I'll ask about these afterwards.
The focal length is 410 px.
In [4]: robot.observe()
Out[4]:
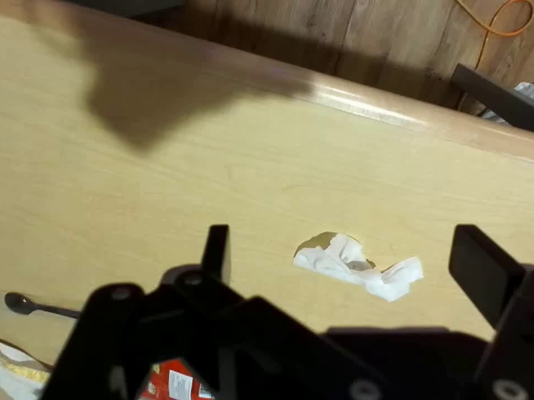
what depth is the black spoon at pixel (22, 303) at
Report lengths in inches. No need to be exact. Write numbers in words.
Twenty-three inches
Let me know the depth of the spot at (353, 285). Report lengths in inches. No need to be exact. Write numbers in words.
Twenty-one inches
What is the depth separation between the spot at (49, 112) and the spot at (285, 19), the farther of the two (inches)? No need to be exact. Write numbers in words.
Twenty-six inches
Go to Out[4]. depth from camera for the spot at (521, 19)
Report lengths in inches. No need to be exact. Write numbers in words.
Forty-two inches
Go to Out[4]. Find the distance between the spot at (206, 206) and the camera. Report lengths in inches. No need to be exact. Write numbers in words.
Nineteen inches
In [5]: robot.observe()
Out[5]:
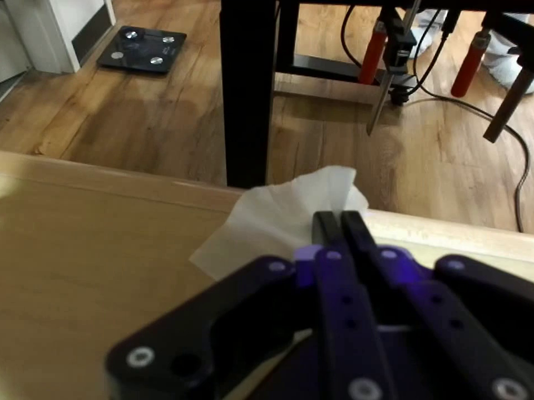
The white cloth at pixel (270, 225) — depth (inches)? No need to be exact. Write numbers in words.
Seven inches
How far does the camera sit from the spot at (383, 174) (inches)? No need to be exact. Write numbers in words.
Fifty inches
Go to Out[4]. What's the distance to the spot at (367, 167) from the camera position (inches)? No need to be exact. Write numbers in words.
Eighteen inches
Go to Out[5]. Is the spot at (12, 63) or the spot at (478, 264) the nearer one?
The spot at (478, 264)
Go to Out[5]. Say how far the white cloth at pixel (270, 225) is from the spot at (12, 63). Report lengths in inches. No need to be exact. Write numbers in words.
Sixty-five inches
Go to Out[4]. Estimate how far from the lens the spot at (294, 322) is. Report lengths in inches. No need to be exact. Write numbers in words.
Four inches
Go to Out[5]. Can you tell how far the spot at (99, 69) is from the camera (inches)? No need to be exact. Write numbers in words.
Sixty-one inches
